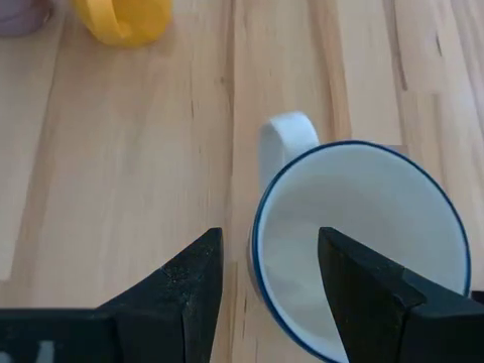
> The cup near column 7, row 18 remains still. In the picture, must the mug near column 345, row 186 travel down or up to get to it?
up
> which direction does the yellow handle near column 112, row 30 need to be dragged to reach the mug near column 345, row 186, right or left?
right
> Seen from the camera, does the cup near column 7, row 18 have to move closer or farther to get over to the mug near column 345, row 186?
closer
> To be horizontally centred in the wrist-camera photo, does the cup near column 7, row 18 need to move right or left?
right
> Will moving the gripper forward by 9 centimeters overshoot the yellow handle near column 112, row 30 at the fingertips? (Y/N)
N.
